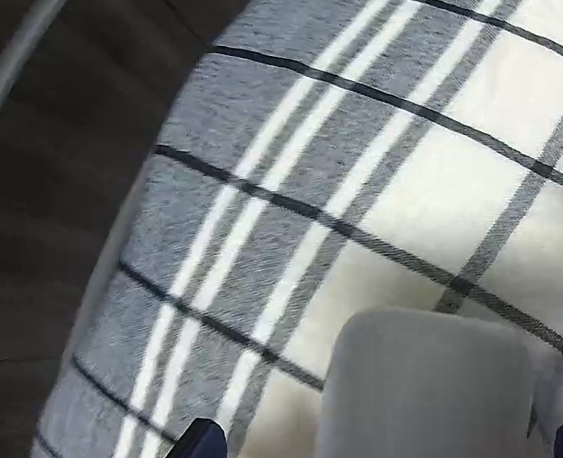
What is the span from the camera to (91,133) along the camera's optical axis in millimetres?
611

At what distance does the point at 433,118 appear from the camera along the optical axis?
0.585 ft

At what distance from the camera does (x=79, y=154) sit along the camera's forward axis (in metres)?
0.607

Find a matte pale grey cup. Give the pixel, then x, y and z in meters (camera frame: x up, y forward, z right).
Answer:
(421, 438), at (-0.053, 0.099, 0.034)

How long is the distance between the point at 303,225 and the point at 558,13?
0.538ft

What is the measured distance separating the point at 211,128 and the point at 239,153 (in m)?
0.023

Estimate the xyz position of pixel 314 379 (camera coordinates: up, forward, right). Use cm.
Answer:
(-6.1, 17.2, 1.2)

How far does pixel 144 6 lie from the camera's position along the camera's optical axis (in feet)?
1.874

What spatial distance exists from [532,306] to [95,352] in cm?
21.3

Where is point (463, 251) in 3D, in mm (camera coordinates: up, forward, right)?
(-8, 162, 71)

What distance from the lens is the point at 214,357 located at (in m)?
0.190

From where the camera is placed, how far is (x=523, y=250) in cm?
15.4

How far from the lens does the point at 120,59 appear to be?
23.16 inches

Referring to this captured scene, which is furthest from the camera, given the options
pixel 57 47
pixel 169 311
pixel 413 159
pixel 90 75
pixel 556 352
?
pixel 90 75

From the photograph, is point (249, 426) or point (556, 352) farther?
point (249, 426)

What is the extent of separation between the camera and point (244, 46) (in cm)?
22.3

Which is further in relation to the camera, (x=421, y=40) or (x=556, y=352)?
(x=421, y=40)

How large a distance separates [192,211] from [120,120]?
1.687 feet
